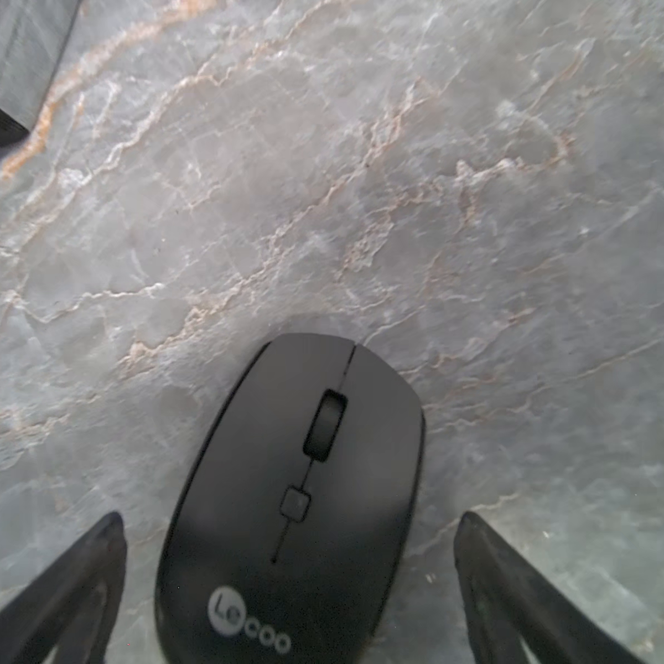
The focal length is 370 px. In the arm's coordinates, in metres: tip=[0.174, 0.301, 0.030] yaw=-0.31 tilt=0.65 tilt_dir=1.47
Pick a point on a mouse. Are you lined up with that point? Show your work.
Mouse: pixel (294, 506)
Spot straight below the gripper: (286, 539)
Gap right in the image: about 0.002 m
Gap up in the image: about 0.008 m
Image right, in the arm's axes = (cos(yaw), sin(yaw)) = (cos(-0.31), sin(-0.31)) = (0.952, -0.305)
Image up, in the arm's axes = (-sin(yaw), cos(yaw)) = (0.305, 0.952)
Move = gap right * image right + gap up * image up = 0.002 * (0.952, -0.305) + 0.008 * (0.305, 0.952) = (0.004, 0.007) m
Goal = tip + move = (0.174, 0.301) + (0.004, 0.007) = (0.178, 0.308) m
Length of the move = sqrt(0.004^2 + 0.007^2) = 0.008 m
Lined up (within 0.02 m)? 0.008 < 0.02, so yes
